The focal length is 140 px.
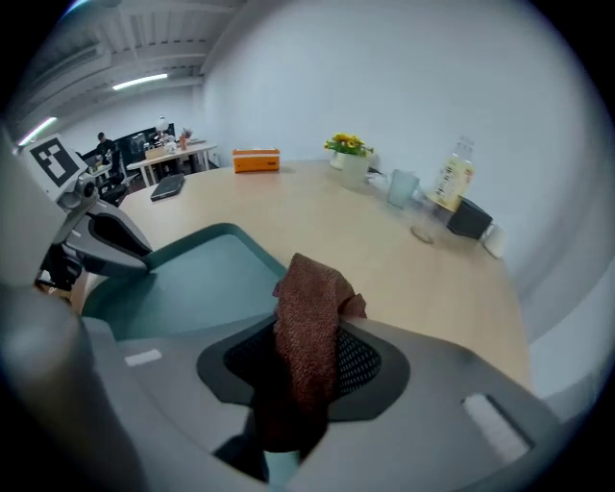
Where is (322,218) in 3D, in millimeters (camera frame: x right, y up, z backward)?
(28, 43, -263)

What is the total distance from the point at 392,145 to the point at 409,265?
0.649m

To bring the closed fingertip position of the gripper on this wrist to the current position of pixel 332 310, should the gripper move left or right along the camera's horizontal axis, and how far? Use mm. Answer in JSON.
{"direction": "right", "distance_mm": 23}

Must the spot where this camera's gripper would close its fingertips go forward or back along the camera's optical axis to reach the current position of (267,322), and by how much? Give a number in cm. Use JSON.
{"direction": "back", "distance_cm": 2.0}

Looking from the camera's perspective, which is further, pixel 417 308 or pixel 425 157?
pixel 425 157

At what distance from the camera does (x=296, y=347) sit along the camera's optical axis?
0.069 meters

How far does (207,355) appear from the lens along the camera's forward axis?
0.142 feet

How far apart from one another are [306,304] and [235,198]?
0.286m

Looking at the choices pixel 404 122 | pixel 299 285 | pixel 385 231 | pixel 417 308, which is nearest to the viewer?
pixel 299 285

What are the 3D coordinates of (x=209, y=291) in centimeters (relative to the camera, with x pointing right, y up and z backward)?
(-10.1, -5.2, -12.8)

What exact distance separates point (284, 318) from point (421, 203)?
0.580 metres

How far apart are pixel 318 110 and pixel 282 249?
38.88 inches

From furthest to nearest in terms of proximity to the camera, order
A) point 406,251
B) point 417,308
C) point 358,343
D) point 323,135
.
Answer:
point 323,135 > point 406,251 > point 417,308 > point 358,343

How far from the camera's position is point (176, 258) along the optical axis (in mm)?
148

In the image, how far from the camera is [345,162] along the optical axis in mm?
391

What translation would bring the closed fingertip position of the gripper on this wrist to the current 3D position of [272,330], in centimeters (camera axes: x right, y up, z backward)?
(-1.6, -0.6, 2.1)

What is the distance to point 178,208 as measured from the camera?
0.238 m

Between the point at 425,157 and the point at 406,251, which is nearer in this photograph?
the point at 406,251

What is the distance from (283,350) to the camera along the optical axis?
7.3 centimetres

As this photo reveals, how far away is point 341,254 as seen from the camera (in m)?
0.198

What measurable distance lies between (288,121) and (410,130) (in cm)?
87.1

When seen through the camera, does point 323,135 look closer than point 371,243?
No

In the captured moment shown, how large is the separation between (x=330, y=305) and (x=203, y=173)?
1.867 ft

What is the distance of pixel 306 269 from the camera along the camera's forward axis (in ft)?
0.350

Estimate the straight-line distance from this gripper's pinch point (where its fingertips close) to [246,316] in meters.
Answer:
0.052

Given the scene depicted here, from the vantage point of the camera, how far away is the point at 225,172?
42.8cm

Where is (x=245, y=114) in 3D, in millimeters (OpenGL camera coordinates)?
(-706, 1456, -1261)
